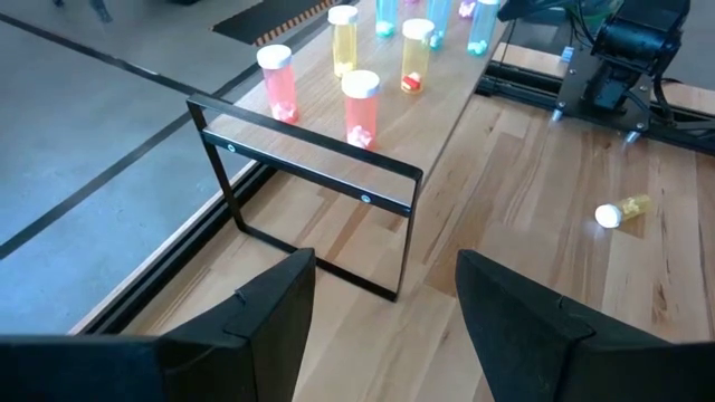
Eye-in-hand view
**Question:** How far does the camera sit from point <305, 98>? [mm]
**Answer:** 346

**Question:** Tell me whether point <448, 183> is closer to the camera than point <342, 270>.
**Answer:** no

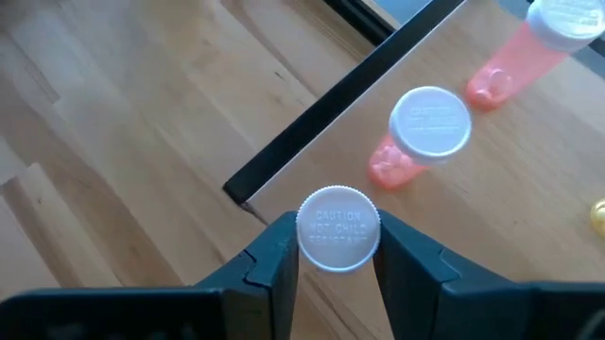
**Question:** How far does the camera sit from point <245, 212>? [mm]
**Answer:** 306

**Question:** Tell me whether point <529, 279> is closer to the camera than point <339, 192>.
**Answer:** no

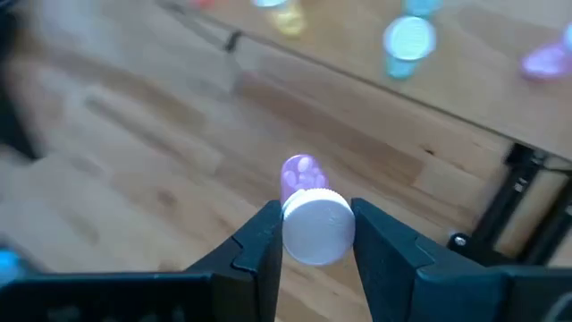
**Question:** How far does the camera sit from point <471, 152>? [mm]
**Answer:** 364

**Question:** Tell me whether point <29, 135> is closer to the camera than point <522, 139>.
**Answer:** no

